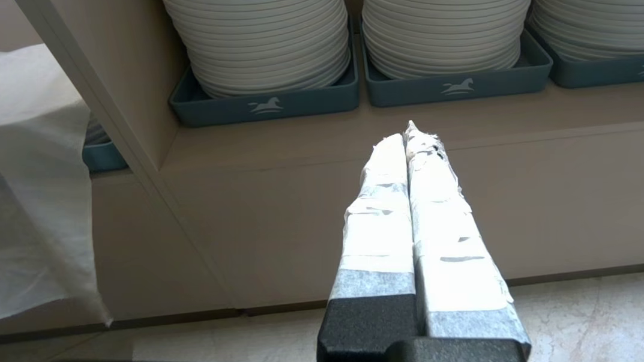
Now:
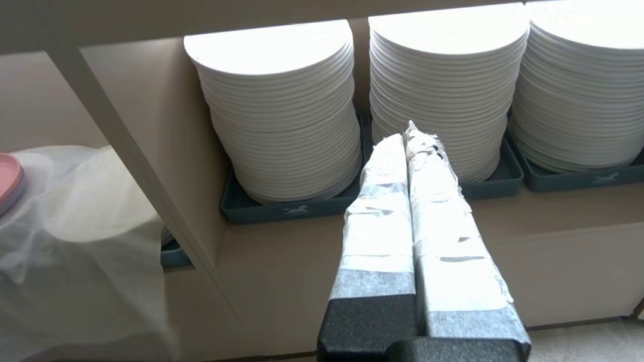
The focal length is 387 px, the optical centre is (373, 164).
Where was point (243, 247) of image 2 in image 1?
[197, 150]
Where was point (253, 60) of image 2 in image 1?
out of view
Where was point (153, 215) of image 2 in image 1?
[77, 101]
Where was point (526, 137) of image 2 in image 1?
[555, 16]
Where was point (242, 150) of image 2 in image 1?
[192, 14]
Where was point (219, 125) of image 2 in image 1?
out of view
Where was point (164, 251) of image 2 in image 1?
[88, 145]
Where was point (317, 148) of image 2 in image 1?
[289, 14]
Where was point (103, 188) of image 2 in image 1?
[21, 79]
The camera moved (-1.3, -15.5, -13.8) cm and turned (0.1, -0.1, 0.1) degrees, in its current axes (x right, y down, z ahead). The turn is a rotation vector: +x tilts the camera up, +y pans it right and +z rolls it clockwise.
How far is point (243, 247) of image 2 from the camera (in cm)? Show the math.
Match in image 1: (197, 150)
Lens distortion: small
With the camera's turn undone = (197, 150) rotated by (-0.1, 0.1, -0.1) degrees = (198, 151)
Shift in y = 151 - 247 = -96 px
Pixels from centre = 151 - 164 = -13 px
Depth = (focal length × move down - pixels from centre × move ahead) / shift = (387 × (-15.5) - (-13) × (-13.8)) / (-96) = (-5998.5 - 179.4) / (-96) = -6177.9 / (-96) = 64.4 cm
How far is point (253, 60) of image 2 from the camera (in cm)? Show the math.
Match in image 1: out of view, so can't triangulate
Depth ≈ 51.5 cm
